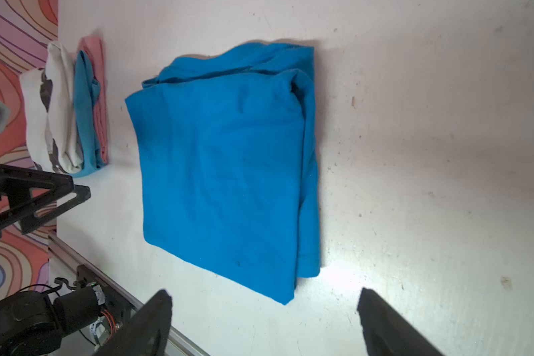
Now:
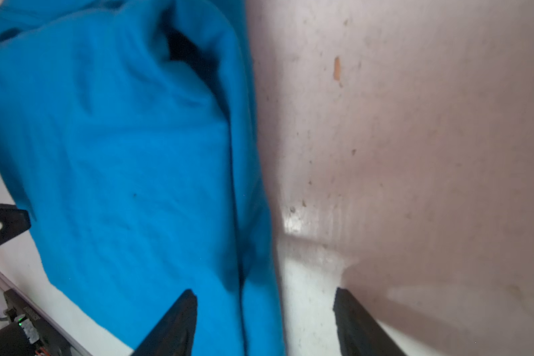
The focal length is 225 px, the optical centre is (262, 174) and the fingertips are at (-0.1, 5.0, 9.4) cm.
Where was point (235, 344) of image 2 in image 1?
[292, 245]
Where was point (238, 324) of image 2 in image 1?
[295, 231]
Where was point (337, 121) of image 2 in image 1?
[353, 123]
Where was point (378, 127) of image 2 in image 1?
[370, 125]
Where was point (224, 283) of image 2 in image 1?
[292, 202]
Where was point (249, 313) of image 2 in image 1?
[302, 224]
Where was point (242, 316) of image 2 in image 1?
[298, 226]
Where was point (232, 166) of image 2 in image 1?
[304, 139]
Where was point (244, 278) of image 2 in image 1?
[302, 202]
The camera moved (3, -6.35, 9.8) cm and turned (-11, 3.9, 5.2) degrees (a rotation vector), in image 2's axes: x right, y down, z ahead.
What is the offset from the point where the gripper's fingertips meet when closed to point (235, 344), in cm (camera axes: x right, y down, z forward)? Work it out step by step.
In image 1: (292, 245)
Lens distortion: small
Corrected for the turn = (292, 245) rotated by (11, -3.9, -5.2) degrees = (280, 197)
Parallax in y = 197 - 344 = -147 px
Pixels from centre = 197 - 174 = 23 px
Depth = (focal length * move down - pixels from centre * move ahead) / parallax = (225 * (-6.35) - 23 * 9.8) / (-147) = (-1428.75 - 225.4) / (-147) = -1654.15 / (-147) = 11.3 cm
Right of the camera ≈ -1.4 cm
Down from the camera ≈ 8.0 cm
Offset = (right, down, depth) - fingertips = (-1.4, 8.0, 11.3) - (-0.1, 5.0, 9.4) = (-1.3, 3.0, 1.9) cm
If I closed now, would that point be between the fingertips? no
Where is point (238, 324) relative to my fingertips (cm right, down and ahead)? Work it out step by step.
In image 1: (295, 231)
Lens distortion: small
Corrected for the turn = (295, 231) rotated by (11, -3.9, -5.2) degrees = (282, 184)
Parallax in y = 184 - 324 = -140 px
Pixels from centre = 184 - 174 = 10 px
Depth = (focal length * move down - pixels from centre * move ahead) / parallax = (225 * (-6.35) - 10 * 9.8) / (-140) = (-1428.75 - 98) / (-140) = -1526.75 / (-140) = 10.9 cm
Right of the camera ≈ -1.1 cm
Down from the camera ≈ 6.8 cm
Offset = (right, down, depth) - fingertips = (-1.1, 6.8, 10.9) - (-0.1, 5.0, 9.4) = (-1.0, 1.8, 1.5) cm
If I closed now, would that point be between the fingertips? no
